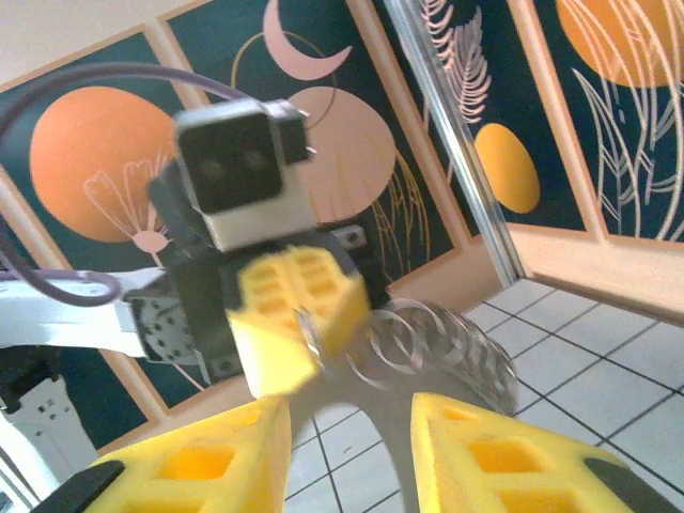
Question: What's the range from the camera to the spot at <369, 473>, in cm? Use a full sentence.
Answer: The distance between the lens and the spot at <369, 473> is 57.5 centimetres.

Question: the depth at the spot at <257, 55>, in cm? Use a full sentence.
Answer: The z-distance from the camera to the spot at <257, 55> is 75.0 centimetres.

Question: How far is the spot at <453, 144> away from the spot at <350, 141>, in cm? Use a full sentence.
Answer: The straight-line distance between the spot at <453, 144> and the spot at <350, 141> is 20.9 centimetres.

Question: Is the spot at <386, 164> or is the spot at <170, 226> the farther one from the camera? Use a full sentence.
Answer: Of the spot at <386, 164> and the spot at <170, 226>, the one farther from the camera is the spot at <386, 164>.

Question: Quick one: depth of the spot at <350, 141>, in cm? Use a full sentence.
Answer: From the viewpoint of this photo, the spot at <350, 141> is 81.4 centimetres away.

